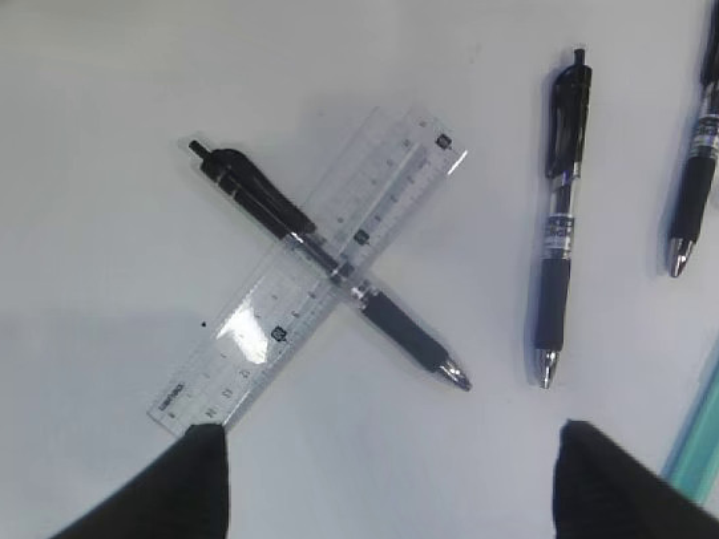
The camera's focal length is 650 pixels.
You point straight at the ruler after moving 0.002m right and 0.028m up.
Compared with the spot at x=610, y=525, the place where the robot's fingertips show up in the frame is higher.
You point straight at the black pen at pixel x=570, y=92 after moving 0.077m right and 0.054m up.
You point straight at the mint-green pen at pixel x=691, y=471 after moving 0.126m right and 0.094m down.
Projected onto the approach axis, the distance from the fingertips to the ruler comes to 0.171m.
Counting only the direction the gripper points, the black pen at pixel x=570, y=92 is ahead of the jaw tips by 0.193m.
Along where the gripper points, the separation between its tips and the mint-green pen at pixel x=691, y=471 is 0.130m.
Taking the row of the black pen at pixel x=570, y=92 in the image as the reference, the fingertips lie below it.
